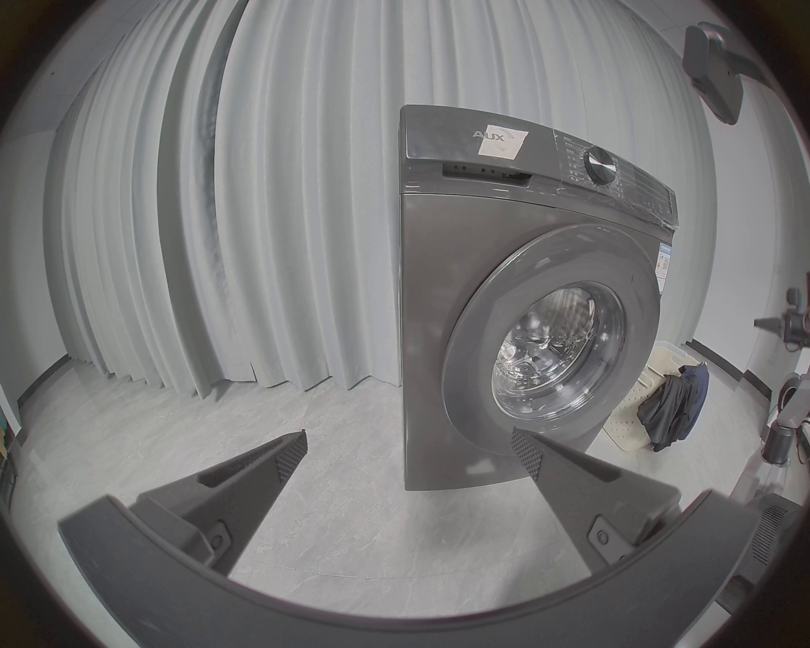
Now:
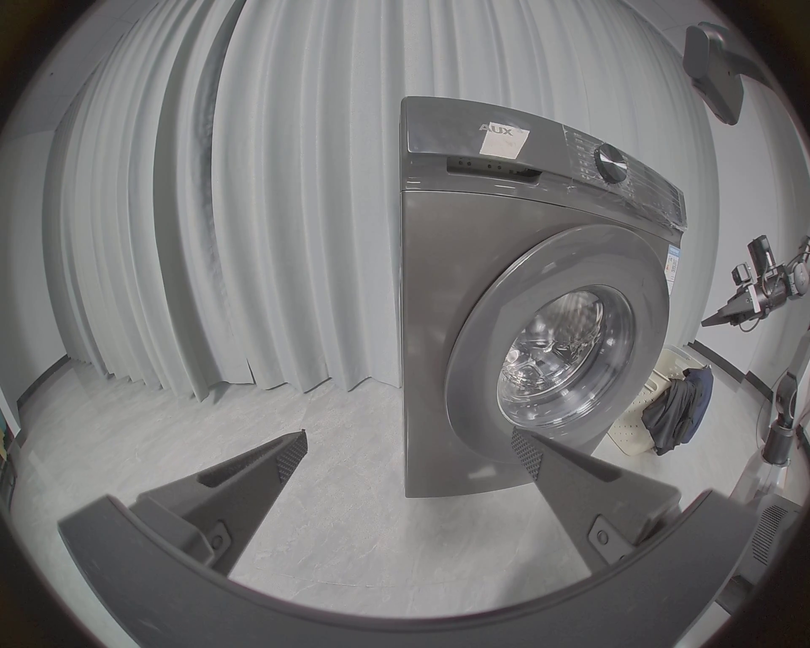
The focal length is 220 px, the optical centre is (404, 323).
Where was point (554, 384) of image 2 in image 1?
[549, 378]
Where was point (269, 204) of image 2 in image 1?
[272, 205]
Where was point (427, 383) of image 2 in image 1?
[426, 375]
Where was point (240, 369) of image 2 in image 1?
[242, 367]
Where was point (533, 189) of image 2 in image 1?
[525, 191]
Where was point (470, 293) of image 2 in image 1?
[465, 289]
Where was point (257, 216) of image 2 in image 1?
[260, 216]
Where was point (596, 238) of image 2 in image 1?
[585, 237]
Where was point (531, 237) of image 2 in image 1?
[522, 236]
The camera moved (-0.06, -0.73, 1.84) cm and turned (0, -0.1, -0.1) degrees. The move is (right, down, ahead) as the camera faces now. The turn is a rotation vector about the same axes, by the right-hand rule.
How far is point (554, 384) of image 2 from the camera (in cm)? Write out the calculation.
In image 1: (549, 378)
Lens distortion: too large to triangulate
Estimated depth ~ 42.1 cm
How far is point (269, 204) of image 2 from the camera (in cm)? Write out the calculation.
In image 1: (272, 205)
Lens distortion: too large to triangulate
Estimated depth ~ 60.8 cm
